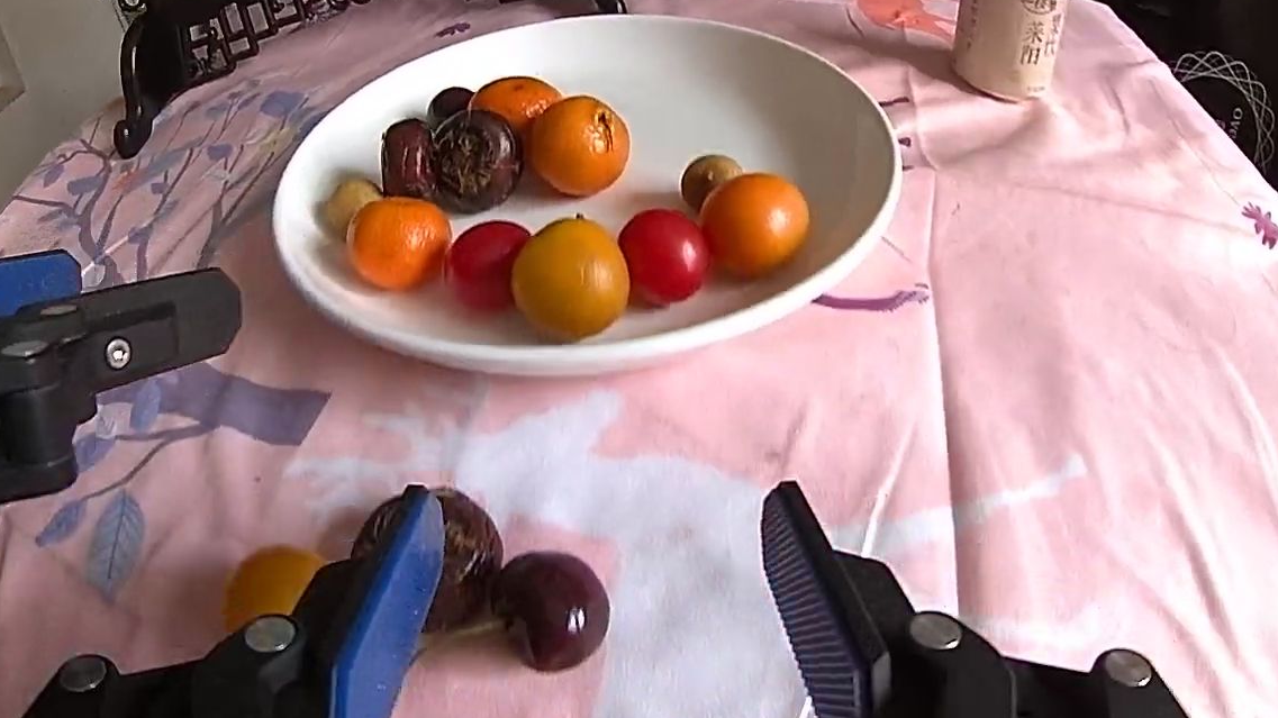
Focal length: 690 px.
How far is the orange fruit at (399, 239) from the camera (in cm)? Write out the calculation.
Actual span ≈ 3.4 cm
Opposite edges: (399, 197), (399, 290)
Span in the image = 290 - 197 = 93 px
Distance from the camera = focal length · actual span / span in the image = 690 · 3.4 / 93 = 25.2 cm
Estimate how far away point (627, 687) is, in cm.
15.3
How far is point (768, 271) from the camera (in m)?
0.227
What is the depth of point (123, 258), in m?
0.313
